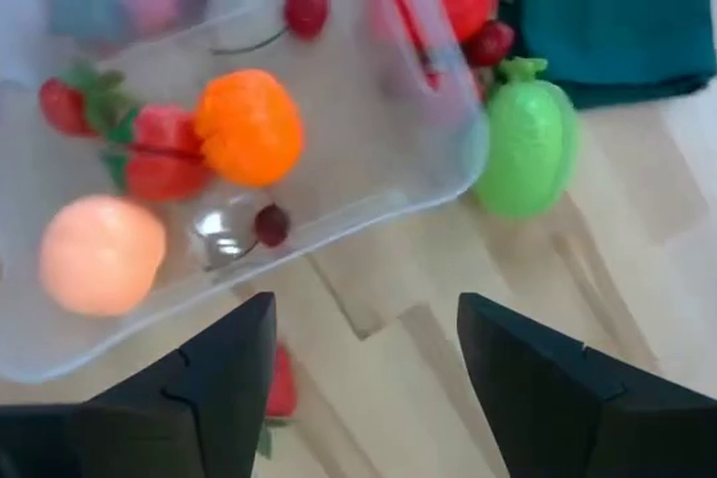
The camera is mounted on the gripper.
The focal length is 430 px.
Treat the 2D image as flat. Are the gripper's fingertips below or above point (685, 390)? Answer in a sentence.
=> The gripper's fingertips appear above point (685, 390) in the 2D image.
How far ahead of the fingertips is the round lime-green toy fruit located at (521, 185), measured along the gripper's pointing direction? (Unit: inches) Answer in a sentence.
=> To be level with the round lime-green toy fruit located at (521, 185), the gripper must still advance 4.1 in.
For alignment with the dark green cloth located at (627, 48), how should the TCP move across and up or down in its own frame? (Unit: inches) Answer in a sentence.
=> To center the dark green cloth located at (627, 48) on the tool axis, the gripper moves 5.9 in right and 2.8 in up.
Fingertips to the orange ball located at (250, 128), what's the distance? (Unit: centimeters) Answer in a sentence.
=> Measured from the fingertips, the orange ball located at (250, 128) is 10.7 cm away.
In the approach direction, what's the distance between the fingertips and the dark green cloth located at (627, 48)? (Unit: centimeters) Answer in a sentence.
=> The forward offset of the dark green cloth located at (627, 48) from the gripper's fingertips along the tool axis is 16.4 cm.
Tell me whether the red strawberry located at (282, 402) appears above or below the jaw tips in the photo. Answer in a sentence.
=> The red strawberry located at (282, 402) appears below the jaw tips in the photo.
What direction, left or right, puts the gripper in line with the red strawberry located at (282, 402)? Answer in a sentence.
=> Relative to my fingers, the red strawberry located at (282, 402) is on my left.
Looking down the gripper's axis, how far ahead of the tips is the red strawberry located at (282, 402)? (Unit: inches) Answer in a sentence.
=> Moving straight along its axis, the tool tip reaches the level of the red strawberry located at (282, 402) after 2.9 in.
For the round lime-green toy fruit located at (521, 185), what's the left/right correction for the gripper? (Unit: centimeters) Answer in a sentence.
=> Lining my fingers up with the round lime-green toy fruit located at (521, 185) takes a sideways move of 7.5 cm right.
